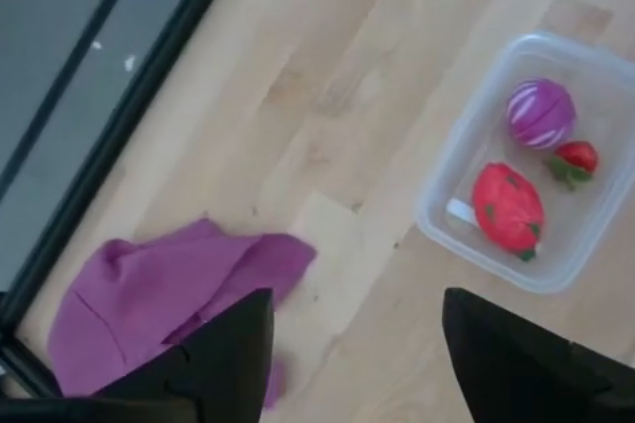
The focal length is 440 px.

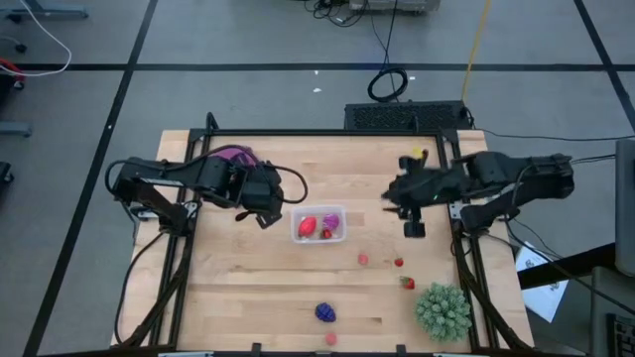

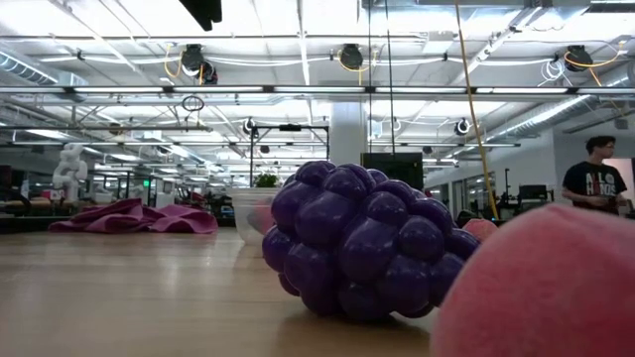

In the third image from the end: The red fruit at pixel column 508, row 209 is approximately 0.06 m in width.
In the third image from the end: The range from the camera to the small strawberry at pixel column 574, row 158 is 0.32 m.
